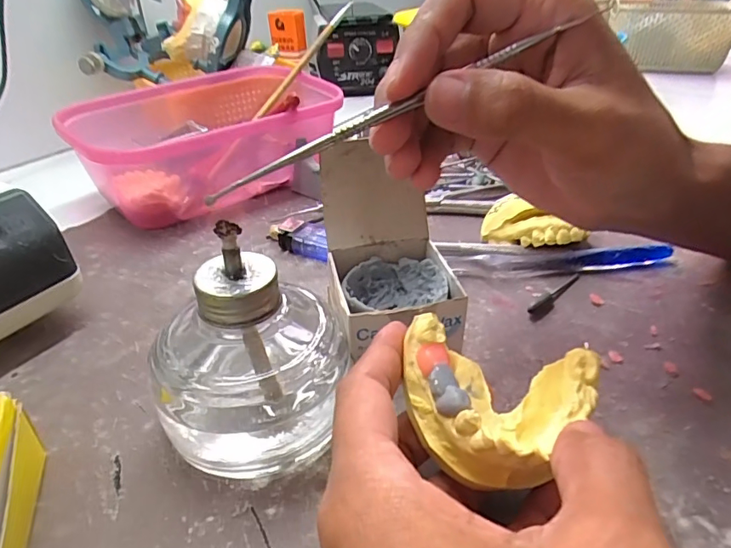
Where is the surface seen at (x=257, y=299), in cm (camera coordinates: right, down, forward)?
(-3.6, 0.8, 17.0)

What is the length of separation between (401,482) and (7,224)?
21.7cm

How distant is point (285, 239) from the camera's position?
12.48 inches

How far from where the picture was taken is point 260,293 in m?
0.170

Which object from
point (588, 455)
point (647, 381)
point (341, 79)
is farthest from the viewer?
point (341, 79)

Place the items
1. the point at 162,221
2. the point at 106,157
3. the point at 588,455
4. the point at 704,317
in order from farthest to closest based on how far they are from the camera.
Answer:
the point at 162,221 > the point at 106,157 > the point at 704,317 > the point at 588,455

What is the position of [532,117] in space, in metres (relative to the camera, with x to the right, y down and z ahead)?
(0.052, -0.049, 0.157)

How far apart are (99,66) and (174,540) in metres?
0.408

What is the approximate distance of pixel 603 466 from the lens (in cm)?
11.3

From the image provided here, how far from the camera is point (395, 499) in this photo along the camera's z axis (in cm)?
10.6

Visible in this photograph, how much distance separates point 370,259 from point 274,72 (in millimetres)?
277

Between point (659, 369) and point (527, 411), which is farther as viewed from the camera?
point (659, 369)

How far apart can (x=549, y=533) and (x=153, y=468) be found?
0.489ft

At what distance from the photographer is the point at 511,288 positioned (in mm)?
284

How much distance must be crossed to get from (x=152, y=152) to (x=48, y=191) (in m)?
0.229

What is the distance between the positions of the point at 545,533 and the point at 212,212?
316 millimetres

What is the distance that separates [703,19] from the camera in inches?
26.74

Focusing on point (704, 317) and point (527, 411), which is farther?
point (704, 317)

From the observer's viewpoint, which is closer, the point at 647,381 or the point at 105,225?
the point at 647,381

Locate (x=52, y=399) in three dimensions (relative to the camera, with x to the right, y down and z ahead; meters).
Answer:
(-0.136, 0.055, 0.219)

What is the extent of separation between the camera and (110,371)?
9.18 inches

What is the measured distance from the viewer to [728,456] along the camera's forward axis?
0.189m

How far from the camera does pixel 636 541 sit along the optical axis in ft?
0.292
